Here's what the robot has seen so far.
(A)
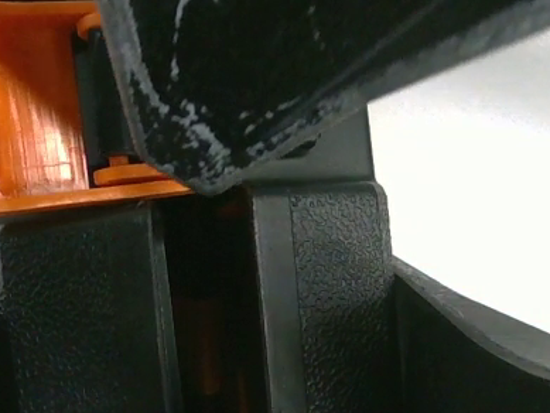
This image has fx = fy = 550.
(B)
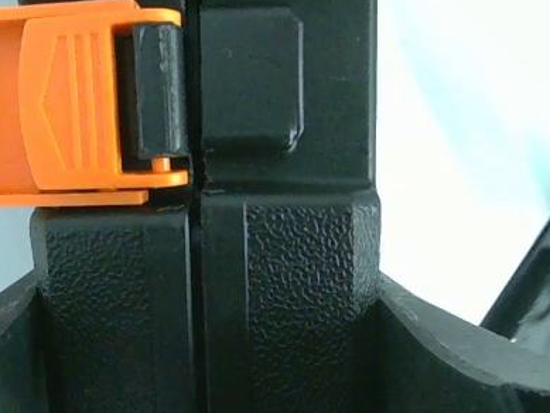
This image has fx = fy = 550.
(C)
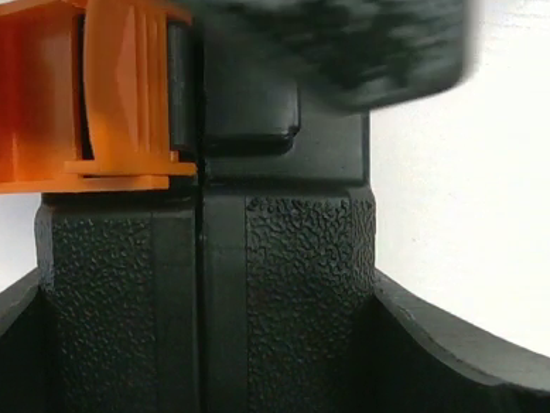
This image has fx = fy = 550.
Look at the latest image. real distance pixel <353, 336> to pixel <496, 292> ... 12.0 cm
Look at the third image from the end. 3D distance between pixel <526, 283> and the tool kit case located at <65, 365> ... 20.5 cm
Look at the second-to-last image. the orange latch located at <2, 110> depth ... 10.3 cm
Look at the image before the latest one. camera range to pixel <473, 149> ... 38.1 cm
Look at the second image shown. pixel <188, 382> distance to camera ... 10.5 cm
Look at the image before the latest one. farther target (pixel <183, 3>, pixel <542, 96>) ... pixel <542, 96>
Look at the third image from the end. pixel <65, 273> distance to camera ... 9.9 cm
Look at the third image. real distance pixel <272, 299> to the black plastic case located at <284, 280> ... 0.5 cm
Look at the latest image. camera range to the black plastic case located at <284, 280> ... 11.4 cm
